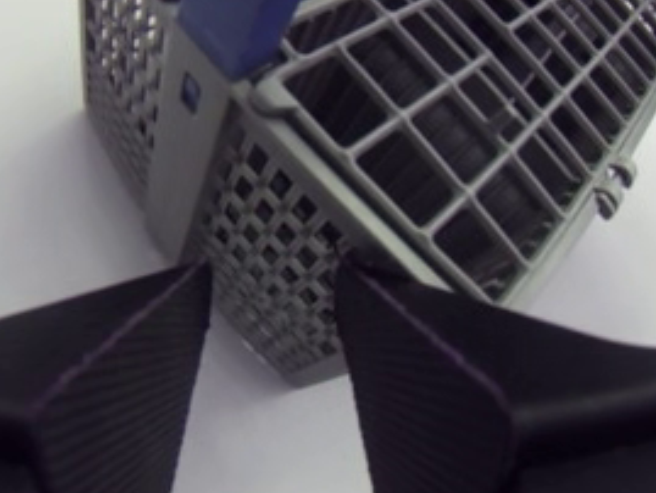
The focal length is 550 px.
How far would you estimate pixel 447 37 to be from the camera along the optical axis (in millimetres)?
115

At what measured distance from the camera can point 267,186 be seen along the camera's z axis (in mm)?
115

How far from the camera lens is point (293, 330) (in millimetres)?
158

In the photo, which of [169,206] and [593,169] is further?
[169,206]

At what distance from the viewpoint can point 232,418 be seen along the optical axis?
188mm

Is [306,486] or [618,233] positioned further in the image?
[618,233]

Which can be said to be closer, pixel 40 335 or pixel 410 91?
pixel 40 335

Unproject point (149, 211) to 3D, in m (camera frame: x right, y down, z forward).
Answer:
(-0.057, -0.010, 0.170)

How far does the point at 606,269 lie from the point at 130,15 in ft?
0.868

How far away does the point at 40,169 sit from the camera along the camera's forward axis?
0.191m

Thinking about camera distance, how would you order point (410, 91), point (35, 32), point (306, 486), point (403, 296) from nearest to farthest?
point (403, 296), point (410, 91), point (306, 486), point (35, 32)

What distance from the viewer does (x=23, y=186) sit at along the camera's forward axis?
187 mm

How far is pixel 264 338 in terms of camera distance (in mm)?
180

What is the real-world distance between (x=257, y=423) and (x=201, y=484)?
0.098ft

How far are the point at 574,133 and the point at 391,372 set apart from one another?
79 millimetres

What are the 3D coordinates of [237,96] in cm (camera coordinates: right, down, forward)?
(-1.6, -2.7, 9.5)

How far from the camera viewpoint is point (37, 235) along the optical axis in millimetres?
184

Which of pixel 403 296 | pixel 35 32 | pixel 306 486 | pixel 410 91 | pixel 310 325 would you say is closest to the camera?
pixel 403 296

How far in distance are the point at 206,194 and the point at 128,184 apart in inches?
3.15

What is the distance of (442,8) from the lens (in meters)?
0.117

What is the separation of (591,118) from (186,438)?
160mm

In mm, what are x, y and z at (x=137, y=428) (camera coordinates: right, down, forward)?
(-26, 26, 72)

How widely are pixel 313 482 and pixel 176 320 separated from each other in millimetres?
125
